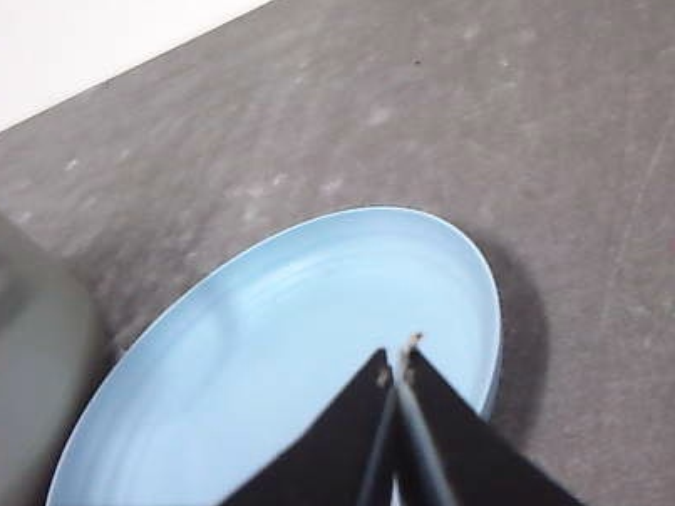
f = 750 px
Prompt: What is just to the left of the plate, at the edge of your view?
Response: a rounded grey object

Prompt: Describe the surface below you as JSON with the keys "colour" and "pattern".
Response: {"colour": "grey-brown", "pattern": "mottled"}

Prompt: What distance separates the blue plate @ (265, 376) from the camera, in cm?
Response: 34.3 centimetres.

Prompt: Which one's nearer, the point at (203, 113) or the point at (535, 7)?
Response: The point at (535, 7).

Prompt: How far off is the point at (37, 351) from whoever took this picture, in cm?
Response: 34.3 centimetres.

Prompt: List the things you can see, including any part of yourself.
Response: a light blue plate, part of a grey object, dark gripper tips

